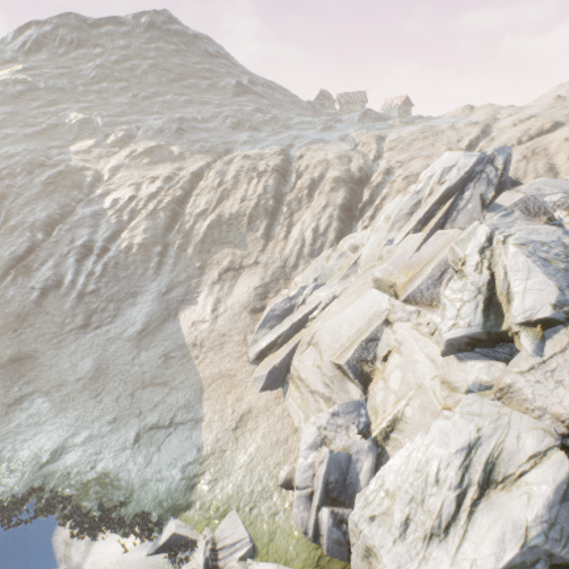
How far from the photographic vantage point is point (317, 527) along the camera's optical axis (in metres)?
15.0

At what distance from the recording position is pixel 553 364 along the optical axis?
1281cm

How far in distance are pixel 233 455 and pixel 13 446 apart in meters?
11.0

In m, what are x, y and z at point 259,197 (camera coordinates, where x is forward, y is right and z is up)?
(37.71, -2.34, 7.99)

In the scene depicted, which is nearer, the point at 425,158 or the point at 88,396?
the point at 88,396

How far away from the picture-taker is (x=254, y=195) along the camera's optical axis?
38318 millimetres

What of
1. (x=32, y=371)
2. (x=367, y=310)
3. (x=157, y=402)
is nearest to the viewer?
(x=367, y=310)

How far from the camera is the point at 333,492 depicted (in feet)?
50.9

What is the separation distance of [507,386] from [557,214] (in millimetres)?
8035

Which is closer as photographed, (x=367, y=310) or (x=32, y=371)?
(x=367, y=310)

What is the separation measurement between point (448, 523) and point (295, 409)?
9717mm

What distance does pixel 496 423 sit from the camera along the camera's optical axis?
12939 millimetres

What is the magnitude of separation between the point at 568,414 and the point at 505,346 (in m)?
3.21

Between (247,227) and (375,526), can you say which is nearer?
(375,526)

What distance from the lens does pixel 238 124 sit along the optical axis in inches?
2488

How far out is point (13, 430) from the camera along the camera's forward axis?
69.8 feet

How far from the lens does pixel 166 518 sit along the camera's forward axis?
54.0 feet

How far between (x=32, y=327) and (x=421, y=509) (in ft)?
85.5

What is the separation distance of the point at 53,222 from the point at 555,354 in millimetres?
38503

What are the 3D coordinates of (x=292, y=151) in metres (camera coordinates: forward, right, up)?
(50.19, 0.87, 16.27)

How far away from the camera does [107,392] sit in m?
23.5

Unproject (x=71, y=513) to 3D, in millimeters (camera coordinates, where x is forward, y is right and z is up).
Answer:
(16818, -8382, -8891)

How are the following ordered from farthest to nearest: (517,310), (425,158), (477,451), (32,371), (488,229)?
(425,158), (32,371), (488,229), (517,310), (477,451)
